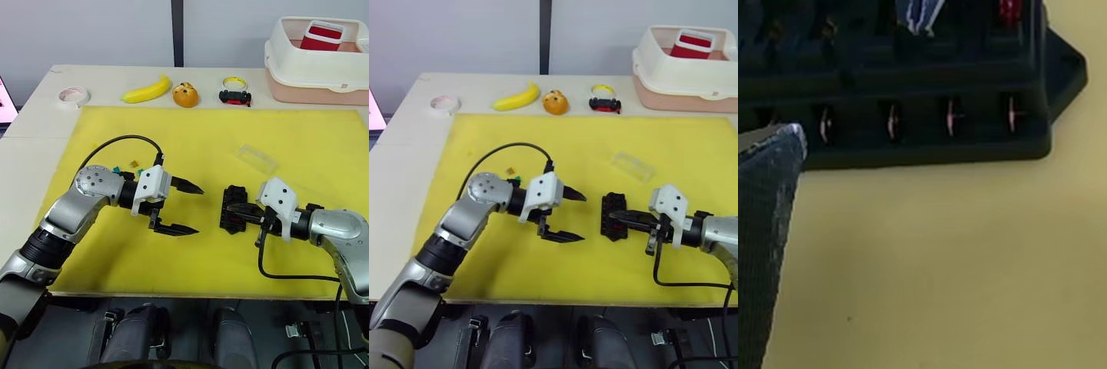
1. depth of the point at column 1088, row 50
I need it in centimetres. Answer in JSON.
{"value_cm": 17.7}
2. For my depth test, please say which of the point at column 1100, row 325 and the point at column 832, row 48 is the farther object. Answer in JSON.
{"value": "point at column 832, row 48"}
3. How far does the camera sit from the point at column 994, row 140? I need it in centimetres. Answer in JSON.
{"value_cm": 15.9}
4. Say which is nearer to the lens: the point at column 1022, row 200 or the point at column 1079, row 336. Answer in JSON.
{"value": "point at column 1079, row 336"}
5. Can you measure the point at column 1022, row 200 to the point at column 1079, row 336? I need it in centimetres. Answer in JSON.
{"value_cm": 3.4}
6. How far away from the viewer does the point at column 947, row 21 sit? I need it in centimetres. Answer in JSON.
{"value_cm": 15.4}
7. How far off is the point at column 994, row 140 from the point at column 947, row 21? I need it in centimetres. Answer in JSON.
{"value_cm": 2.9}
